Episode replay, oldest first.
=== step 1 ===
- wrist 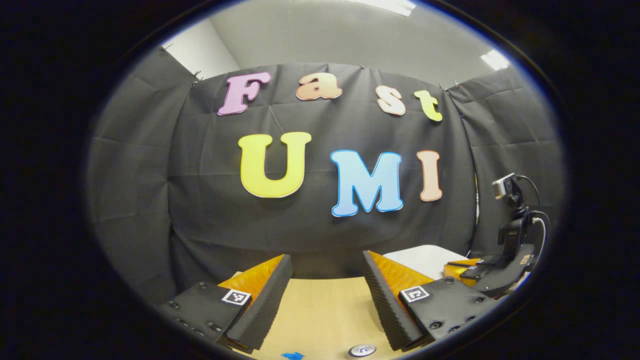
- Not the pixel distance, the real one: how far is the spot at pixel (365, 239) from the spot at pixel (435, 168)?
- They're about 64.9 centimetres apart.
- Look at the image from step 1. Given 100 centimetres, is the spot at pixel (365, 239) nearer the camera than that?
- Yes
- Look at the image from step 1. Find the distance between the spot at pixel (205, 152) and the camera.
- Close to 65.8 centimetres.
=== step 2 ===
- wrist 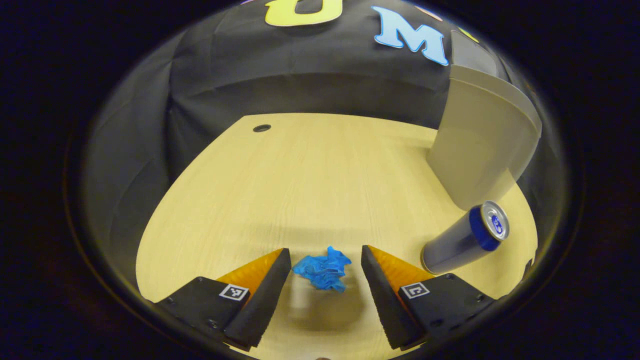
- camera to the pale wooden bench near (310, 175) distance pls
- Close to 28.7 centimetres.
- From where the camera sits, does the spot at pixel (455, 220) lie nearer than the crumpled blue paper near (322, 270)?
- No
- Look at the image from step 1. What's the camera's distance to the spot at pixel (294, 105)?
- Close to 71.8 centimetres.
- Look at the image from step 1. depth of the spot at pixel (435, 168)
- About 79.6 centimetres from the camera.
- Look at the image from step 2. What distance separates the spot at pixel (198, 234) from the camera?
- 18.5 centimetres, roughly.
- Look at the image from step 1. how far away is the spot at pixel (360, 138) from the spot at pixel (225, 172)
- That's roughly 69.0 centimetres.
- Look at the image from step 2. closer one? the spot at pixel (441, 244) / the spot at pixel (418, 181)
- Looks like the spot at pixel (441, 244).
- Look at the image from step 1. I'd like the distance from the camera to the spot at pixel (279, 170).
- The spot at pixel (279, 170) sits about 70.4 centimetres away.
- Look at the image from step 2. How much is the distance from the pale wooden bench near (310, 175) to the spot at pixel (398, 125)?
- It's about 43.1 centimetres.
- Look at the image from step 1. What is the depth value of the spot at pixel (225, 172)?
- Its depth is about 67.2 centimetres.
